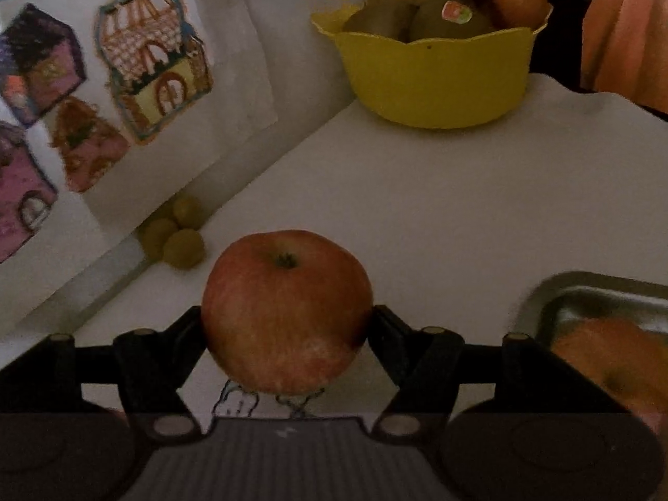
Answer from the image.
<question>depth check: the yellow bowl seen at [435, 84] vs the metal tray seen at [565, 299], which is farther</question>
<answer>yellow bowl</answer>
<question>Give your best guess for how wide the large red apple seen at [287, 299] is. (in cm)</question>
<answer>5.4</answer>
